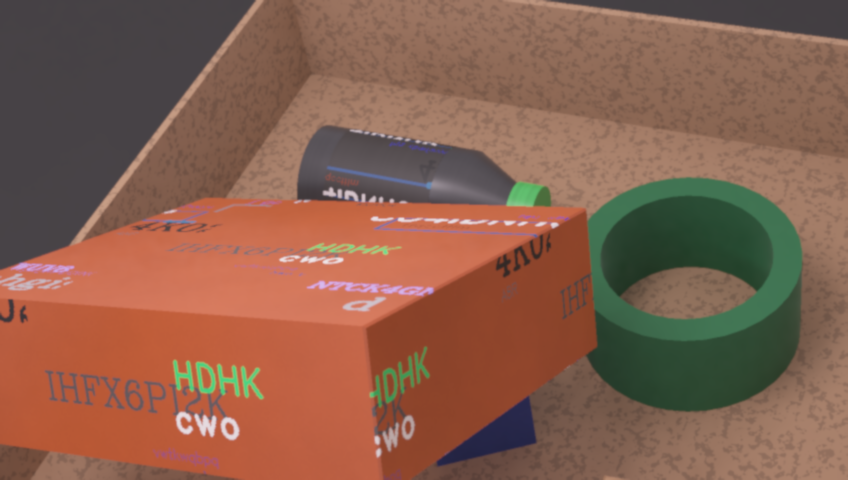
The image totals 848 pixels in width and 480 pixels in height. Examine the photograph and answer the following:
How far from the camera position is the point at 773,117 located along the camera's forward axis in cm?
78.5

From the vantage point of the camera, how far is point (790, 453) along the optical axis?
664mm

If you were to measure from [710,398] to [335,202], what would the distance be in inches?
7.30

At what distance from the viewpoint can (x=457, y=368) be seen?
0.531 meters

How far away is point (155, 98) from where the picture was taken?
91.2 centimetres

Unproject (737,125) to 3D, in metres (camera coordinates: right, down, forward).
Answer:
(0.161, -0.059, 0.799)

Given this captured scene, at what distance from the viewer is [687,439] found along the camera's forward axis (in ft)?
2.223

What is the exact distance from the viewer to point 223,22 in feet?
3.136

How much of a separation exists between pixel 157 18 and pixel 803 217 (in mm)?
429

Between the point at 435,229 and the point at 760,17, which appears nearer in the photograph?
the point at 435,229

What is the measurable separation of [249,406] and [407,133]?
35.8 centimetres

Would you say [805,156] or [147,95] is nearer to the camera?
[805,156]

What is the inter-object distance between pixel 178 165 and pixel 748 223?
0.285 m

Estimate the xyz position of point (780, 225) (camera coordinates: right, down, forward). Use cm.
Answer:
(15.9, -0.6, 69.3)

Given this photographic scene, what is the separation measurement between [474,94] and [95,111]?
0.227 metres

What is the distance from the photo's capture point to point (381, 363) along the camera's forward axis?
0.490 meters

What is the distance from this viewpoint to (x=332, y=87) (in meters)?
0.889

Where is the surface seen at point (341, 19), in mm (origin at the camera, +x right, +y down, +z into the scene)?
(-46, -122, 859)

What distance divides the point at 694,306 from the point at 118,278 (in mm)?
287

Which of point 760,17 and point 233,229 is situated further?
point 760,17

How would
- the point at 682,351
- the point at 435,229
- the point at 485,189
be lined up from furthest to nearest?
1. the point at 485,189
2. the point at 682,351
3. the point at 435,229

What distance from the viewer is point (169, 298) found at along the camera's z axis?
539 millimetres

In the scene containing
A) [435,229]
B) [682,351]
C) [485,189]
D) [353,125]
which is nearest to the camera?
[435,229]
